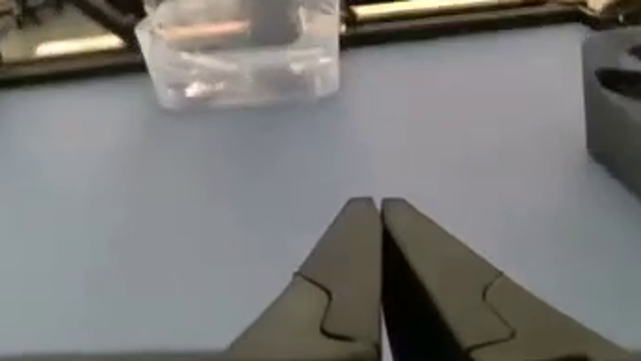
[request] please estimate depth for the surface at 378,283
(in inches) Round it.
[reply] 3in
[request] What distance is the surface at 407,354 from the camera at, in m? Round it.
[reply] 0.09m
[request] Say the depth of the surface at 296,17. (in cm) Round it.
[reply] 64cm
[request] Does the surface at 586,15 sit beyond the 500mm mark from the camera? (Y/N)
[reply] Y
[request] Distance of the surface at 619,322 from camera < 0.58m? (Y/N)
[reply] Y
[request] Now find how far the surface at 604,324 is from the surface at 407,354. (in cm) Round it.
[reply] 25cm
